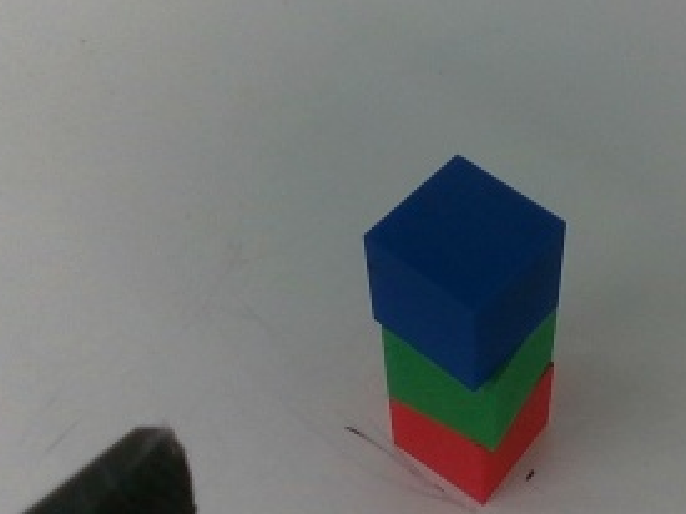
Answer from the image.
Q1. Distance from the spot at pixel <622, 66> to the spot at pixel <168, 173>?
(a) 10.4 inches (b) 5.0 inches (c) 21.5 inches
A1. (a)

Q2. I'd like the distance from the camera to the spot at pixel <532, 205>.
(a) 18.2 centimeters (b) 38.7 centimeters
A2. (b)

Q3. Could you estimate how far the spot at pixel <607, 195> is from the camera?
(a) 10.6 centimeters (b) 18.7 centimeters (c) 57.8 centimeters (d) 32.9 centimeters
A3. (c)

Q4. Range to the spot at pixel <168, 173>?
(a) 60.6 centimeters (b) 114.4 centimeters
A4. (a)

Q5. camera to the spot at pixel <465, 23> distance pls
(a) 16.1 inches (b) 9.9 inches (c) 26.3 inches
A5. (c)

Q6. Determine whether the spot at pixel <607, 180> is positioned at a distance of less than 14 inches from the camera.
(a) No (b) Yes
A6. (a)

